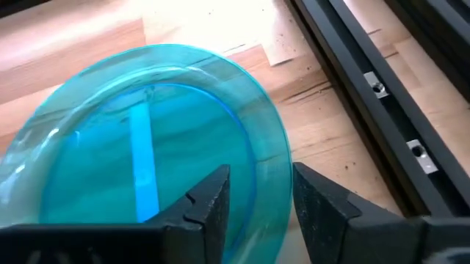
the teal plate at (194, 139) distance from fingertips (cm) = 4.4
